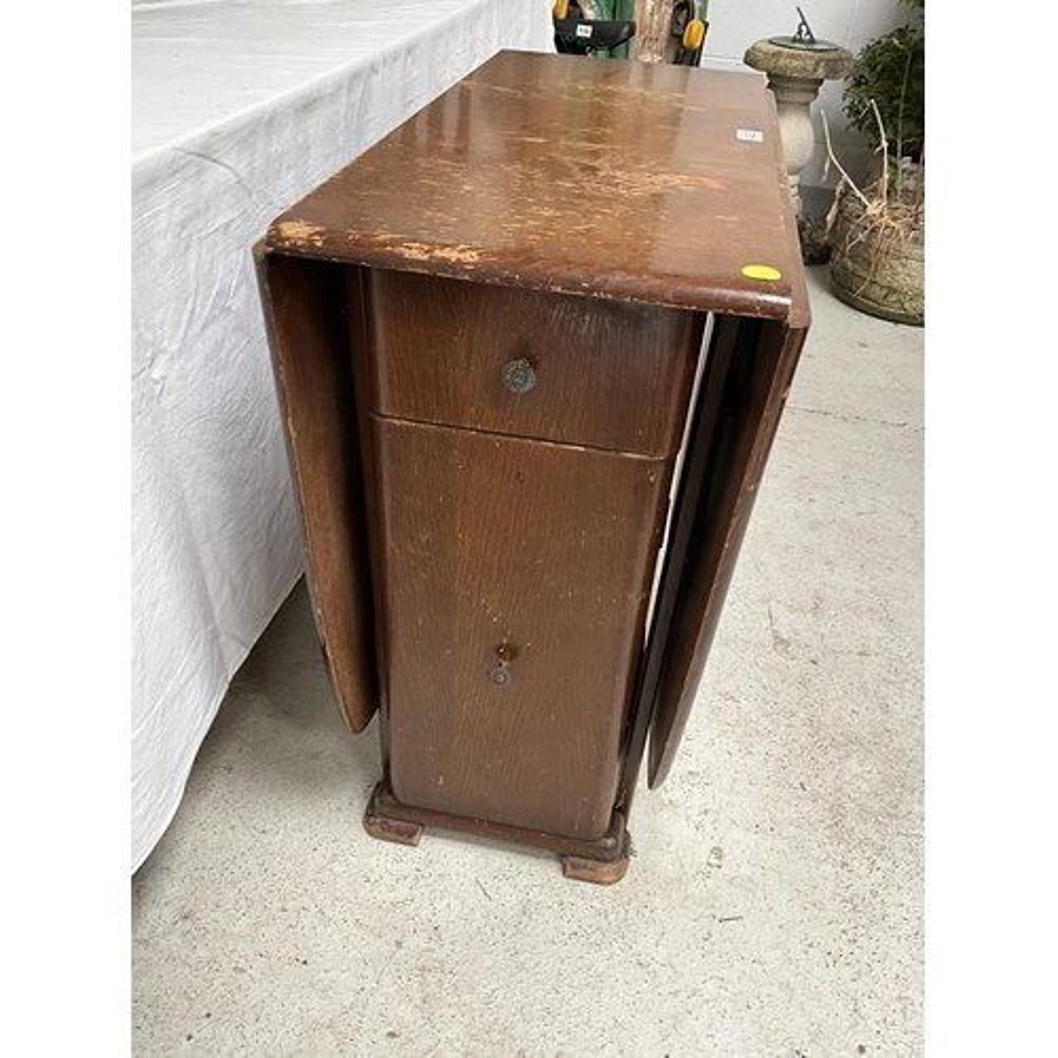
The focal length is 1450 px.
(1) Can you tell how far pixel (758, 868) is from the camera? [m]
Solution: 1.52 meters.
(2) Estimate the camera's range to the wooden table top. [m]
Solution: Roughly 1.23 meters.
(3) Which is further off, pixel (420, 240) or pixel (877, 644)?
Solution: Pixel (877, 644), it's more distant.
